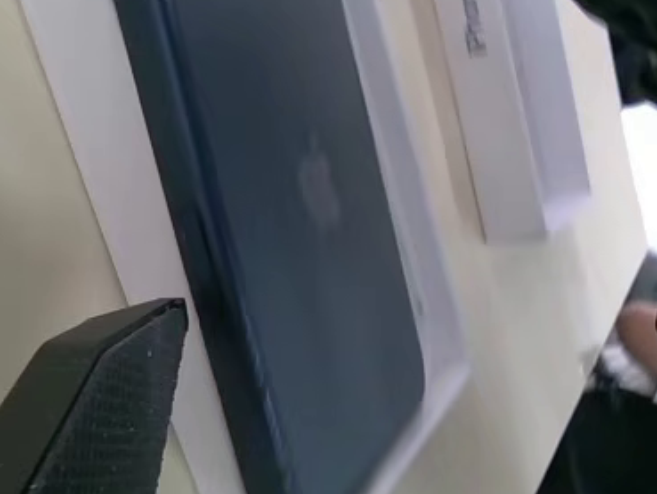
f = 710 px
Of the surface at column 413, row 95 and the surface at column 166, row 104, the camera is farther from the surface at column 413, row 95.
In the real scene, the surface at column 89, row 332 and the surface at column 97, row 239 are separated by 4.5 cm, point to point.
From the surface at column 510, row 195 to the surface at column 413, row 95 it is 7.0 cm.
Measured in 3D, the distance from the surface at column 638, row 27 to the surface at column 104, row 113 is 12.4 cm.
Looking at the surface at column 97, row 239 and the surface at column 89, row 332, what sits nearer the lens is the surface at column 89, row 332.
